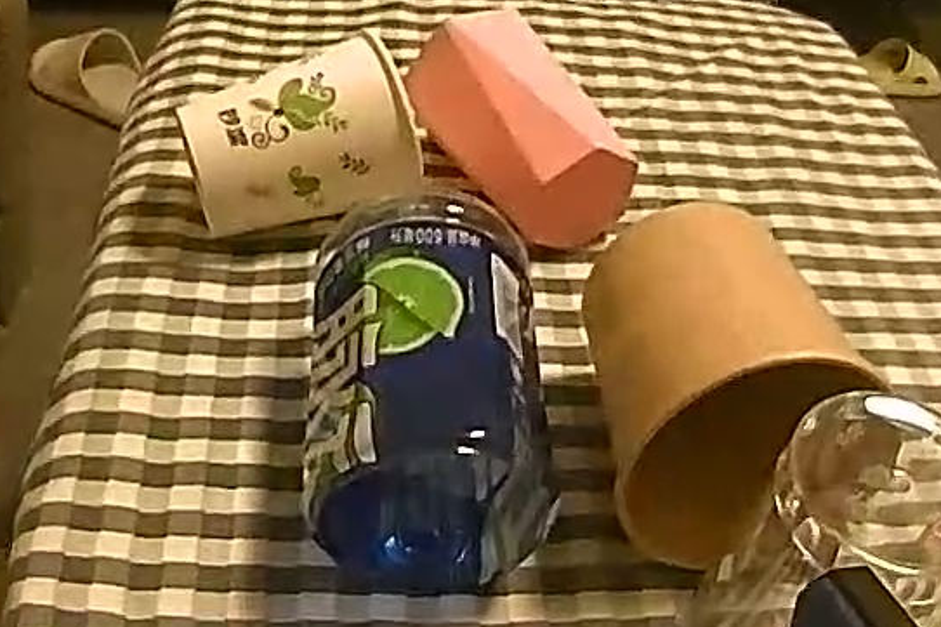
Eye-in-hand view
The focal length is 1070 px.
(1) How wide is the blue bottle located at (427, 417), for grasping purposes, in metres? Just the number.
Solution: 0.06
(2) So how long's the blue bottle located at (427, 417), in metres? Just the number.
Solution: 0.12
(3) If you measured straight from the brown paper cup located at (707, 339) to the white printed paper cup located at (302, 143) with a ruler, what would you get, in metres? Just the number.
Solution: 0.17
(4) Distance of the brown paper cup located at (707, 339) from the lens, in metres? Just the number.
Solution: 0.27
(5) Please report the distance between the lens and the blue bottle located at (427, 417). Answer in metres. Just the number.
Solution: 0.27
